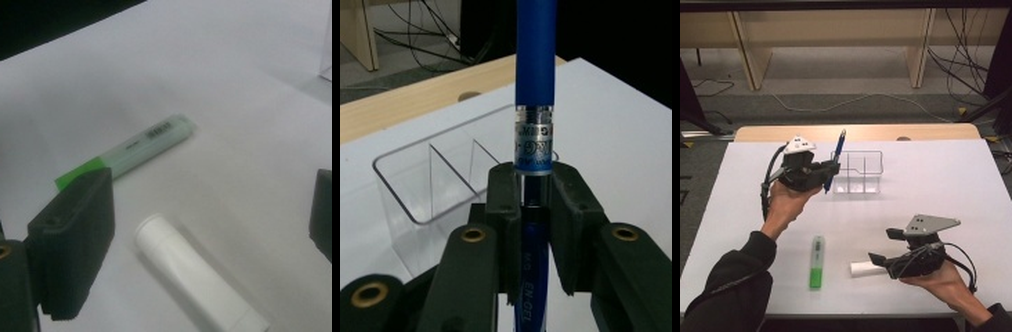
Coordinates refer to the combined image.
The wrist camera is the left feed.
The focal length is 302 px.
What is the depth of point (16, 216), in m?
0.23
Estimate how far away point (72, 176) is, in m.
0.23
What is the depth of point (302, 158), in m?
0.23
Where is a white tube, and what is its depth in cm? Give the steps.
Pixel: (197, 276)
Edges: (183, 297), (212, 268)
Apparent span = √((212 − 183)² + (297 − 268)²) = 41 px
Actual span ≈ 2.1 cm
Distance = focal length × actual span / apparent span = 302 × 2.1 / 41 = 15.5 cm
